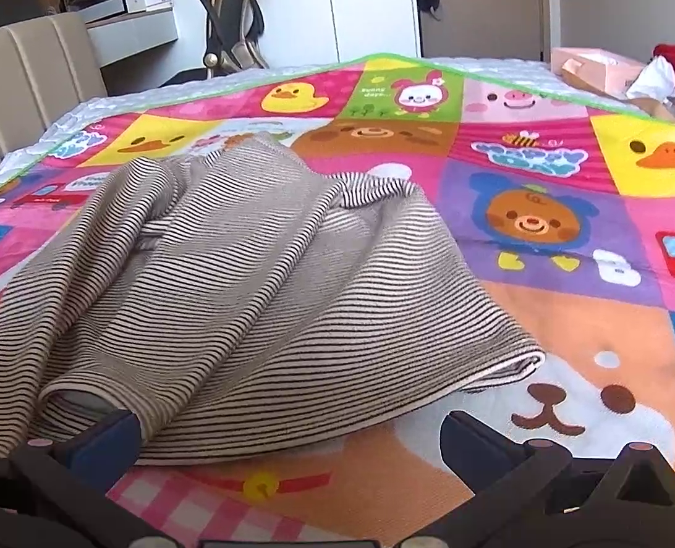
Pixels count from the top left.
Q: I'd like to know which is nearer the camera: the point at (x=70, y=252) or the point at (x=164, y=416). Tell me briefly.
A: Looks like the point at (x=164, y=416).
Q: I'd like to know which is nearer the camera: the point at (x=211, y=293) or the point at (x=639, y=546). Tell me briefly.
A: Looks like the point at (x=639, y=546).
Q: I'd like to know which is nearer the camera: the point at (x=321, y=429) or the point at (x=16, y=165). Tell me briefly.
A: Looks like the point at (x=321, y=429).
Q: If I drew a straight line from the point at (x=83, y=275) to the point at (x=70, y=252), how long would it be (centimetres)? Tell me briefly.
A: Somewhere around 1.9 cm.
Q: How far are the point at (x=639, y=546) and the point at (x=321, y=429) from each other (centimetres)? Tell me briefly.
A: It comes to 17.5 cm.
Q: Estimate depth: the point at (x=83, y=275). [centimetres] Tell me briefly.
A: Its depth is about 28.8 cm.
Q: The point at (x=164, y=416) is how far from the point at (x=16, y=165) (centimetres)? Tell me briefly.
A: Close to 85.7 cm.
